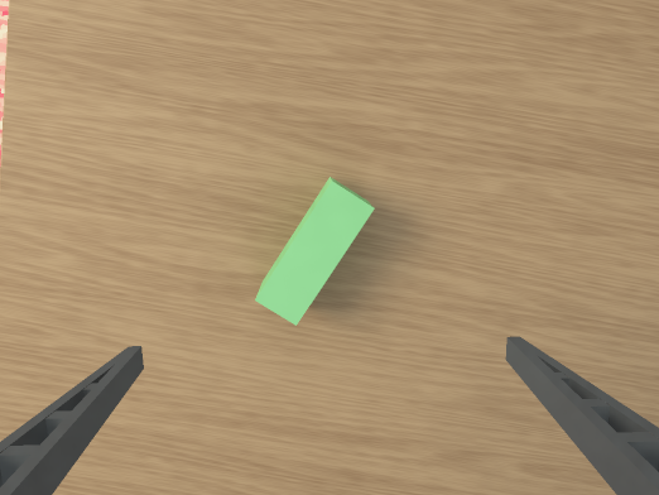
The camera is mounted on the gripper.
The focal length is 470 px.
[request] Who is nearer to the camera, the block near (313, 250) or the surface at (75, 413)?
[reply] The surface at (75, 413)
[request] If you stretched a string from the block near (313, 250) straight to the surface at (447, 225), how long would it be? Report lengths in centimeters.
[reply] 8.0 centimetres
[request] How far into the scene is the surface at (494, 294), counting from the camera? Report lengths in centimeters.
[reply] 26.6 centimetres
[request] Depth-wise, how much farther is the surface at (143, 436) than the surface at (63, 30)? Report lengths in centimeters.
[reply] 4.9 centimetres
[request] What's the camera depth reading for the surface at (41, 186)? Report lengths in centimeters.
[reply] 24.6 centimetres
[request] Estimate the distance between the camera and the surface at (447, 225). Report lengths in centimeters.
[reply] 25.7 centimetres
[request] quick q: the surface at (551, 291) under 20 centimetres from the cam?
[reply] No
